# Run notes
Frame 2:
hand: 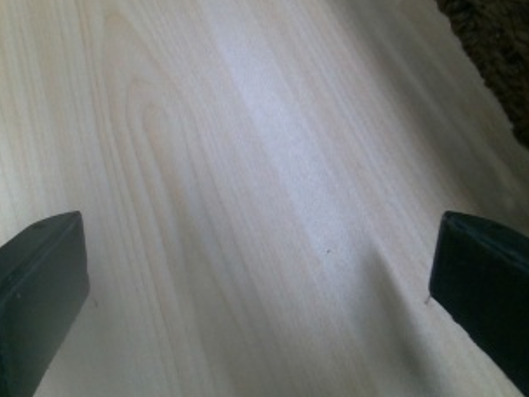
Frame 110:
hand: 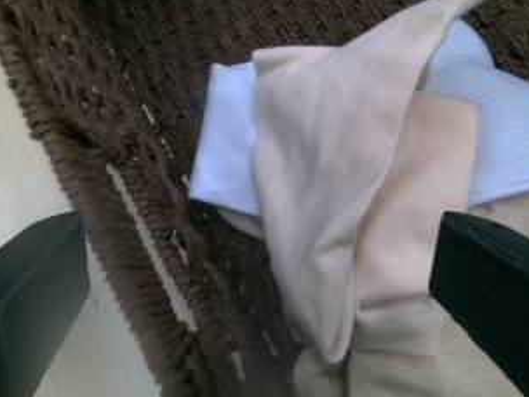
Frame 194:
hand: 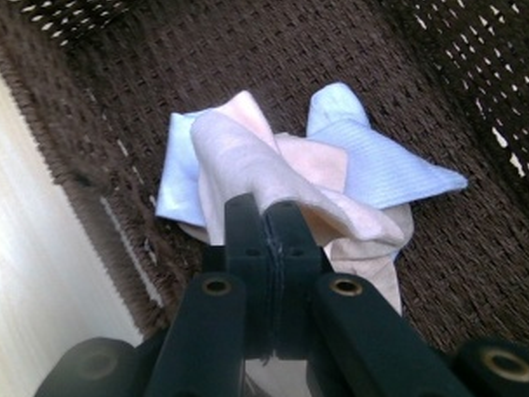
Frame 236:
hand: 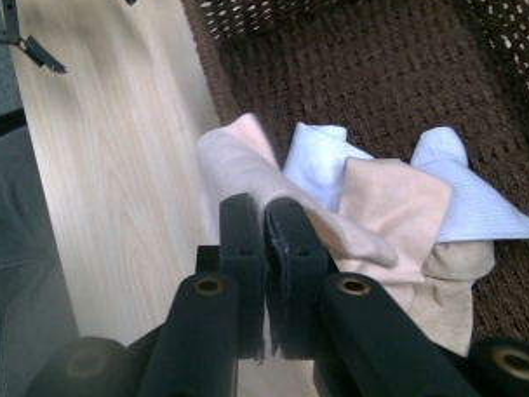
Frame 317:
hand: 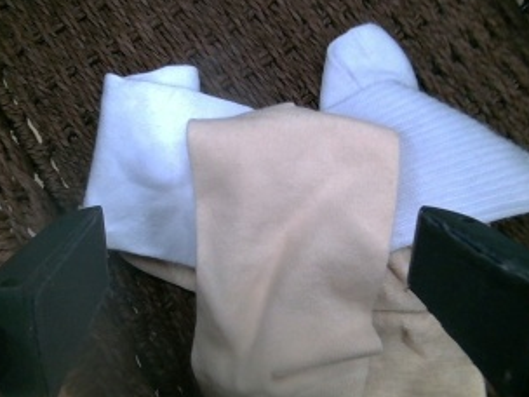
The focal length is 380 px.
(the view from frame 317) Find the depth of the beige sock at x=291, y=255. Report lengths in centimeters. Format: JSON {"result_cm": 13.8}
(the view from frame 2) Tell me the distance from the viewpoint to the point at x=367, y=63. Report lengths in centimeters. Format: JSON {"result_cm": 14.9}
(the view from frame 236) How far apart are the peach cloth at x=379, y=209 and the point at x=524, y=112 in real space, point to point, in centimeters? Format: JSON {"result_cm": 17.3}
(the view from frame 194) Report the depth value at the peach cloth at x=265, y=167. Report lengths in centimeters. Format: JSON {"result_cm": 14.6}
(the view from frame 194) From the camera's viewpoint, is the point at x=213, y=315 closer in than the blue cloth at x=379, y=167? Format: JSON {"result": true}
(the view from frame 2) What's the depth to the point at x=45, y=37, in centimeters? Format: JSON {"result_cm": 15.5}
